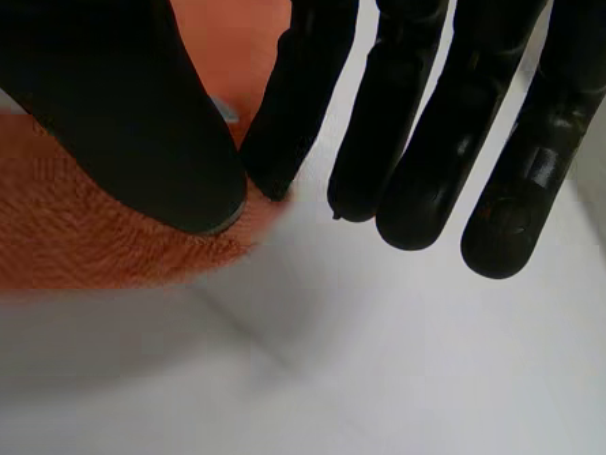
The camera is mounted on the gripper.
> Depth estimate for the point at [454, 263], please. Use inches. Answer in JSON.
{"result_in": 11.7}
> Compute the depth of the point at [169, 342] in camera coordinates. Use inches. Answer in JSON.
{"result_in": 6.2}
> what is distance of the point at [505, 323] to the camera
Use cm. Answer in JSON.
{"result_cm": 31.3}
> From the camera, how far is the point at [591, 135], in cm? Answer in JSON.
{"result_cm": 55.6}
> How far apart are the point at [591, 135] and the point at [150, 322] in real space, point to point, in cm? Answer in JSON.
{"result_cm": 54.5}
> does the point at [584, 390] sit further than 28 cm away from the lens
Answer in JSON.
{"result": true}
